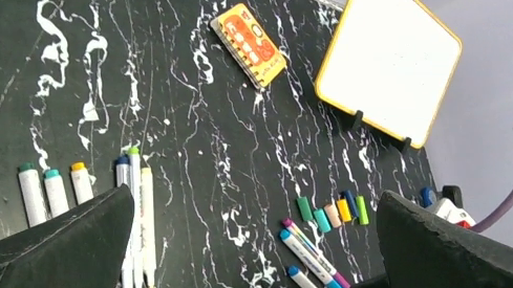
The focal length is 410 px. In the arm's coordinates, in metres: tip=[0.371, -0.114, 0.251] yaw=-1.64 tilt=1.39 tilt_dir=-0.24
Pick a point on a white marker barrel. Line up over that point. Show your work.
White marker barrel: pixel (29, 181)
Spot straight below the gripper: (41, 273)
Gap right in the image ≈ -0.025 m
Gap up in the image ≈ 0.063 m
Image right, in the arm's axes = (cos(yaw), sin(yaw)) = (cos(-1.64), sin(-1.64)) = (-0.069, -0.998)
Image up, in the arm's axes = (-sin(yaw), cos(yaw)) = (0.998, -0.069)
Move = gap right × image right + gap up × image up = -0.025 × (-0.069, -0.998) + 0.063 × (0.998, -0.069) = (0.065, 0.021) m
Goal = tip + move = (0.371, -0.114) + (0.065, 0.021) = (0.436, -0.093) m
Distance to move = √(0.065² + 0.021²) = 0.068 m
Lined up before the move (within 0.02 m)? 0.068 ≥ 0.02, so no
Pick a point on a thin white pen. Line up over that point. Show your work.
Thin white pen: pixel (146, 173)
Spot straight below the gripper: (41, 273)
Gap right in the image ≈ 0.069 m
Gap up in the image ≈ 0.096 m
Image right, in the arm's axes = (cos(yaw), sin(yaw)) = (cos(-1.64), sin(-1.64)) = (-0.069, -0.998)
Image up, in the arm's axes = (-sin(yaw), cos(yaw)) = (0.998, -0.069)
Move = gap right × image right + gap up × image up = 0.069 × (-0.069, -0.998) + 0.096 × (0.998, -0.069) = (0.091, -0.075) m
Goal = tip + move = (0.371, -0.114) + (0.091, -0.075) = (0.462, -0.189) m
Distance to move = √(0.091² + (-0.075)²) = 0.118 m
Lined up before the move (within 0.02 m)? 0.118 ≥ 0.02, so no
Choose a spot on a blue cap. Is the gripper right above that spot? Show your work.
Blue cap: pixel (333, 286)
Spot straight below the gripper: (41, 273)
Gap right in the image ≈ 0.334 m
Gap up in the image ≈ 0.019 m, after correcting for the viewing angle (in raw pixels, the point is below the landing spot)
Image right, in the arm's axes = (cos(yaw), sin(yaw)) = (cos(-1.64), sin(-1.64)) = (-0.069, -0.998)
Image up, in the arm's axes = (-sin(yaw), cos(yaw)) = (0.998, -0.069)
Move = gap right × image right + gap up × image up = 0.334 × (-0.069, -0.998) + 0.019 × (0.998, -0.069) = (-0.004, -0.335) m
Goal = tip + move = (0.371, -0.114) + (-0.004, -0.335) = (0.367, -0.449) m
Distance to move = √((-0.004)² + (-0.335)²) = 0.335 m
Lined up (within 0.02 m)? 0.335 ≥ 0.02, so no
